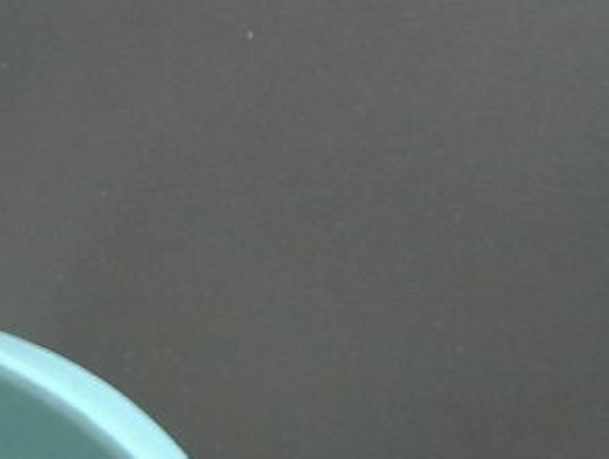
[request] quick q: point (155, 255) under 20 in from the cam? Reply YES or NO.
[reply] YES
[request] Depth of point (126, 180) from the viewer in inches? A rough figure will do. Use a full sentence.
[reply] The camera depth at point (126, 180) is 9 in.
[request] Can you tell how far point (211, 21) is from the camera in inches? A rough figure will do. Use a full sentence.
[reply] Judging by eye, point (211, 21) is 9 in from the camera.
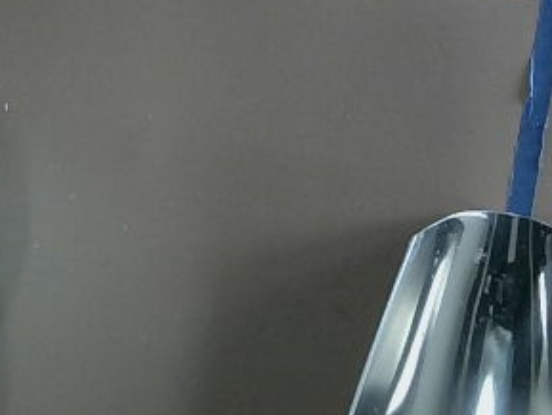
[request] quick q: point (178, 373) under 20 in from the cam? Reply YES or NO.
[reply] YES
[request] Depth of point (522, 144) from the viewer in inches? A rough figure will do. Use a full sentence.
[reply] The camera depth at point (522, 144) is 13 in.
[request] Can you tell how far point (277, 157) is from the camera in inches? A rough figure will do. Use a full sentence.
[reply] Judging by eye, point (277, 157) is 14 in from the camera.
